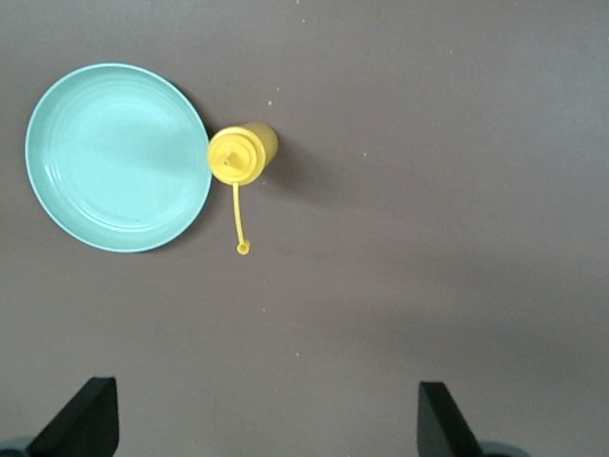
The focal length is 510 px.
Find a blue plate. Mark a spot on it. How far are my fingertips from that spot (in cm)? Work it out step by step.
Where the fingertips would meet: pixel (272, 392), depth ≈ 16.4 cm
Blue plate: pixel (119, 174), depth ≈ 55.9 cm
Forward = object depth - fingertip depth = 55.9 - 16.4 = 39.5 cm
Right of the fingertips ≈ -19.3 cm
Down from the fingertips ≈ -9.5 cm
Distance = sqrt(forward^2 + right^2 + down^2) = sqrt(39.5^2 + (-19.3)^2 + (-9.5)^2) = 45.0 cm
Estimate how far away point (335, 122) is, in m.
0.544
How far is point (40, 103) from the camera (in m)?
0.525
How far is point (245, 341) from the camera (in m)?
0.602
